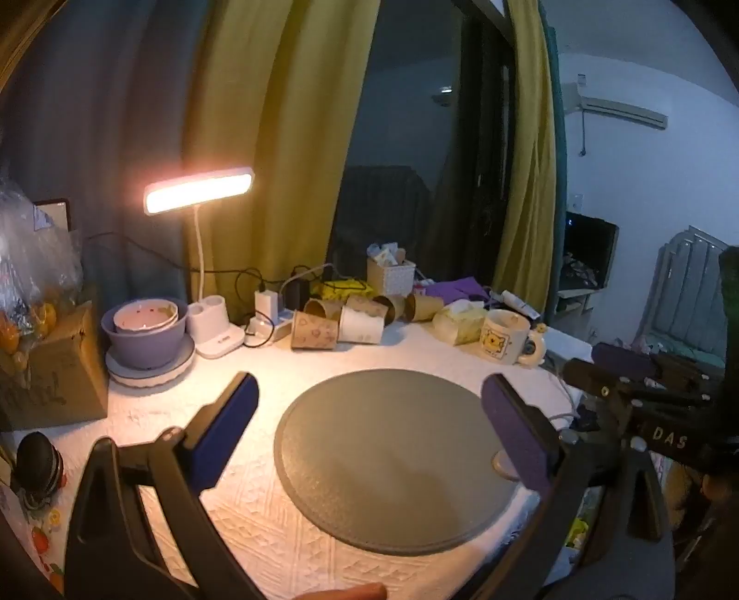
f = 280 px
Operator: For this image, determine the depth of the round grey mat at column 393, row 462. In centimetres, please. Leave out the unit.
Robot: 29.4
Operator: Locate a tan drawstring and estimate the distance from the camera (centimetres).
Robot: Not visible
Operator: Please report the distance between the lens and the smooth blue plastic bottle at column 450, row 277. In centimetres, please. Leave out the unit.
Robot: Not found
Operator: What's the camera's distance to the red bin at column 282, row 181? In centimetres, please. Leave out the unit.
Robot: Red bin not found
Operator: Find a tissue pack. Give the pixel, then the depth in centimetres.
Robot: column 460, row 323, 57.6 centimeters
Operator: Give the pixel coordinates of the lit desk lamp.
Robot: column 199, row 189
